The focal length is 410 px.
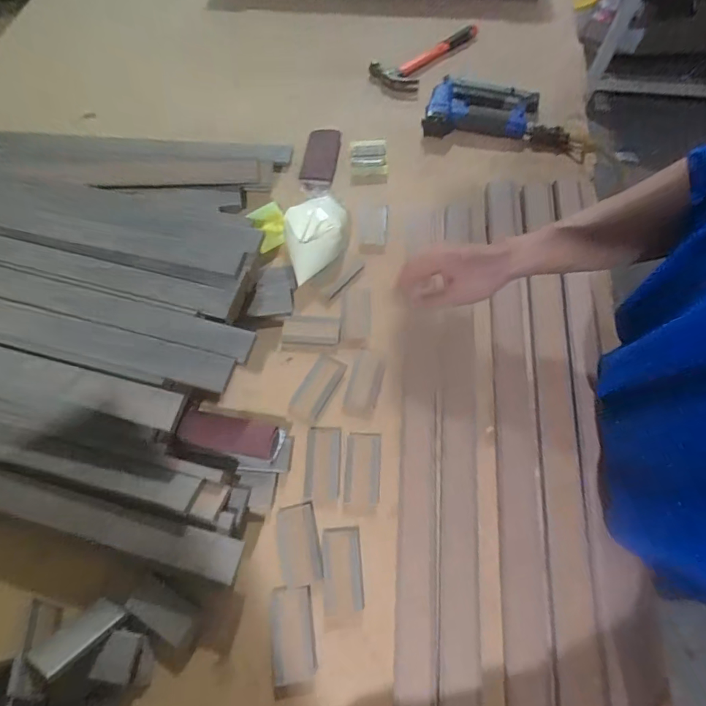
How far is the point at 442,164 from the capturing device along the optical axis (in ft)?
2.331

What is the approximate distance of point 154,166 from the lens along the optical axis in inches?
26.38

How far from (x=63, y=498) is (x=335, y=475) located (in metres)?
0.295

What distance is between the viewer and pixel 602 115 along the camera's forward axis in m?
1.952

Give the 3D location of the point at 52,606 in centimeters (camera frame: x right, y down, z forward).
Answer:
(-31.1, 26.2, 42.8)

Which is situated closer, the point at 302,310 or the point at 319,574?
the point at 319,574

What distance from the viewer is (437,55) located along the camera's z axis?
0.824 m

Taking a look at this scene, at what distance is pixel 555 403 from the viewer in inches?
20.63

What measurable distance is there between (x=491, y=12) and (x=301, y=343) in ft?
2.797

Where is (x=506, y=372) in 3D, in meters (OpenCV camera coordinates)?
(0.200, 0.025, 0.542)

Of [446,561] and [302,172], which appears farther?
[302,172]

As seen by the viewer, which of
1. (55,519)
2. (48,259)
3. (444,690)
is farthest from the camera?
(48,259)

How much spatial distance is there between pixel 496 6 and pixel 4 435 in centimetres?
115.9

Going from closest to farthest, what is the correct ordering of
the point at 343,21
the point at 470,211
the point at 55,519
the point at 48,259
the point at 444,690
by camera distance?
1. the point at 444,690
2. the point at 55,519
3. the point at 48,259
4. the point at 470,211
5. the point at 343,21

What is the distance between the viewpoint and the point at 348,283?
0.608m

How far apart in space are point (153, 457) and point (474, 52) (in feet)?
3.150

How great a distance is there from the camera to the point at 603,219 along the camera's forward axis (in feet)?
1.422

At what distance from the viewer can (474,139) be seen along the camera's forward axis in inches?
28.59

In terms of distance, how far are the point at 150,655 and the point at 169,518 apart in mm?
133

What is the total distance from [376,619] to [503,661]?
128 mm

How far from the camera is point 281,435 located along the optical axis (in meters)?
0.504

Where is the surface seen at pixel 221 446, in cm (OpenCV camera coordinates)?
(-15.6, 11.0, 48.9)

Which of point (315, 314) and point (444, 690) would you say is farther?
point (315, 314)
